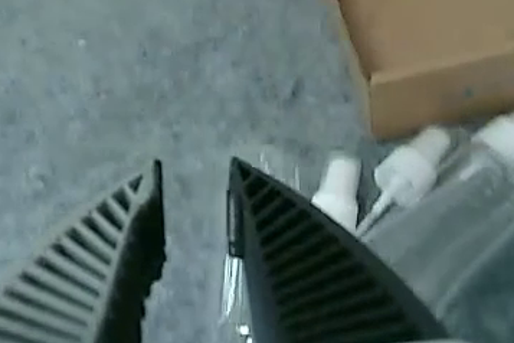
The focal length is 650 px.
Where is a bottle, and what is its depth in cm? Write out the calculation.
Position in the image: (406, 175)
Opposite edges: (381, 162), (419, 200)
Size in pixels = √((419 − 381)² + (200 − 162)²) = 54 px
True size ≈ 2.4 cm
Distance = focal length × true size ÷ size in pixels = 650 × 2.4 ÷ 54 = 28.9 cm
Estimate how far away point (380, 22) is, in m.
0.381
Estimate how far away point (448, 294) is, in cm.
28.2
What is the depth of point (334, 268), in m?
0.096
